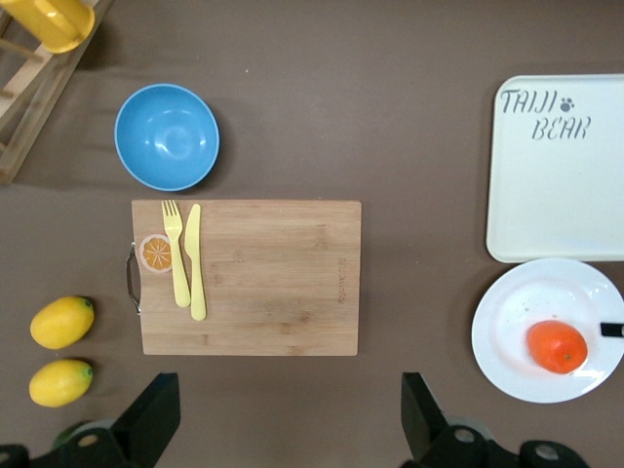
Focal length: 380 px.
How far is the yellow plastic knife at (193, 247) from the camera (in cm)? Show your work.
True span ≈ 16.7 cm
Edges: (191, 208), (197, 320)
Span in the image = √((197 − 191)² + (320 − 208)²) = 112 px
Distance from the camera = focal length × true span / span in the image = 380 × 16.7 / 112 = 56.7 cm
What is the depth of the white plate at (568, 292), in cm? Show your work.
True span ≈ 20.7 cm
Edges: (472, 330), (600, 330)
Span in the image = 600 − 472 = 128 px
Distance from the camera = focal length × true span / span in the image = 380 × 20.7 / 128 = 61.5 cm
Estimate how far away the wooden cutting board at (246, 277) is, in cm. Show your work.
True span ≈ 32.3 cm
Edges: (140, 277), (359, 277)
Span in the image = 359 − 140 = 219 px
Distance from the camera = focal length × true span / span in the image = 380 × 32.3 / 219 = 56.0 cm
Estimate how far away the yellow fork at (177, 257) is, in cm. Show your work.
True span ≈ 15.7 cm
Edges: (169, 200), (184, 306)
Span in the image = √((184 − 169)² + (306 − 200)²) = 107 px
Distance from the camera = focal length × true span / span in the image = 380 × 15.7 / 107 = 55.8 cm
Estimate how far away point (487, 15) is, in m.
0.514
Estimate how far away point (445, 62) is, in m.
0.523
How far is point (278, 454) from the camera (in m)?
0.621
